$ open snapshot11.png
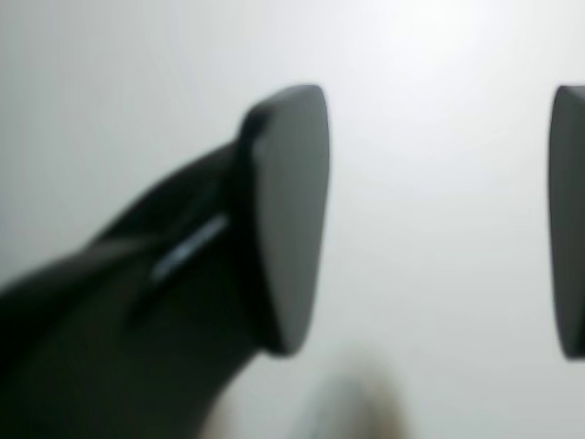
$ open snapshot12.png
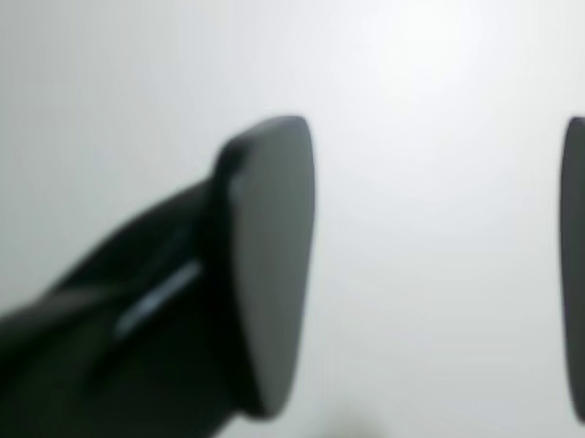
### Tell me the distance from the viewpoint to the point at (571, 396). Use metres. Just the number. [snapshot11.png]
0.184

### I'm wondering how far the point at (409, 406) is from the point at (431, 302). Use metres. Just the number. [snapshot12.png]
0.029

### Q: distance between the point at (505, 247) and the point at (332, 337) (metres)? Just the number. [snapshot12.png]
0.056

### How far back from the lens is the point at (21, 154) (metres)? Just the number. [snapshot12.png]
0.209

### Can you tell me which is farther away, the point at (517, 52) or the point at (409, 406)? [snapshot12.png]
point at (517, 52)

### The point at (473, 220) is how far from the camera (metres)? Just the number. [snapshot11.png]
0.199

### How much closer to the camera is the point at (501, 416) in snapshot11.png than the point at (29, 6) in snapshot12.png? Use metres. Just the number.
0.040

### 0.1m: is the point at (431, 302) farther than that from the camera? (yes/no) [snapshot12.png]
yes

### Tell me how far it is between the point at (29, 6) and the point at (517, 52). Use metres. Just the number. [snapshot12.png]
0.145

